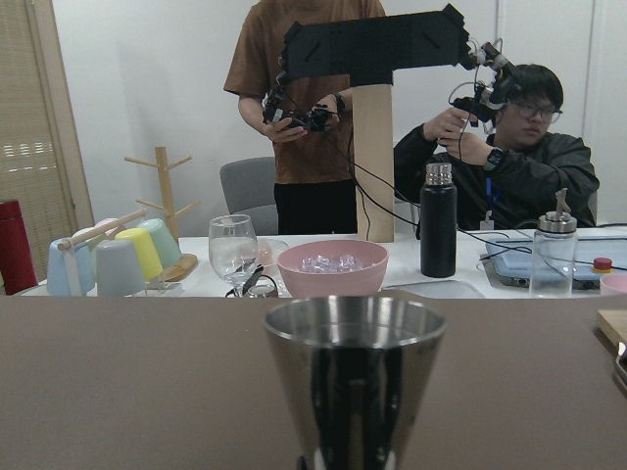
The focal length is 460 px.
**Question:** How far does the surface at (515, 96) lie from the point of view of this shot, in cm? A rough figure will do.
**Answer:** 134 cm

**Question:** Which is nearer to us in this shot, the surface at (488, 157) or the surface at (281, 432)?
**Answer:** the surface at (281, 432)

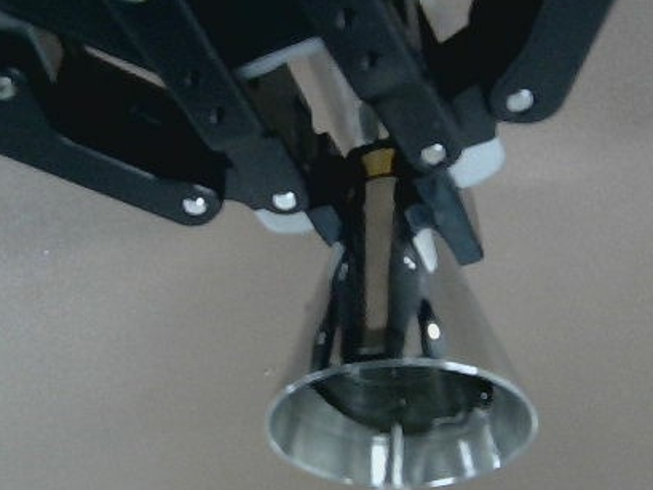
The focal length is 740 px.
**Question:** How far does the surface at (449, 217) lie from the point of view of this shot, in cm? A rough figure will do.
**Answer:** 16 cm

**Question:** Which is nearer to us in this shot, the surface at (482, 7) or the surface at (589, 470)?
**Answer:** the surface at (482, 7)

